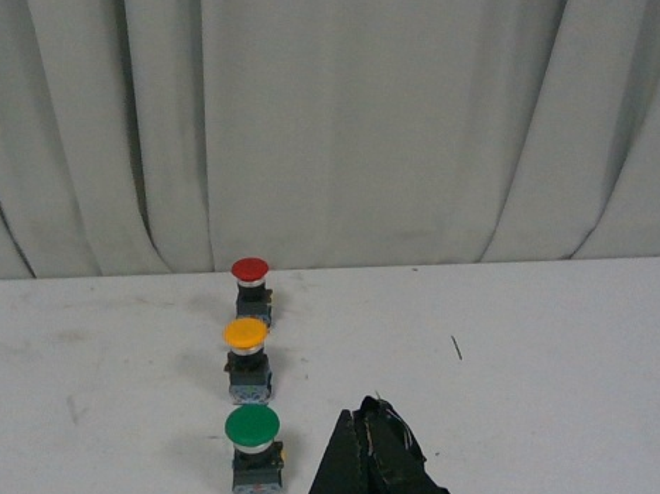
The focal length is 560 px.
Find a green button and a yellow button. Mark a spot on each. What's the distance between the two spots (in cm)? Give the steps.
Green button: at (253, 425), depth ~ 39.1 cm
Yellow button: at (248, 333), depth ~ 48.3 cm
Offset in the image plane ~ 5.9 cm
Depth offset = 48.3 - 39.1 = 9.2 cm
Straight-line distance = sqrt(offset in the image plane**2 + depth offset**2) = sqrt(5.9**2 + 9.2**2) = 10.9 cm
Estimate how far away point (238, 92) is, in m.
0.56
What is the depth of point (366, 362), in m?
0.56
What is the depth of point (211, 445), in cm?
48.0
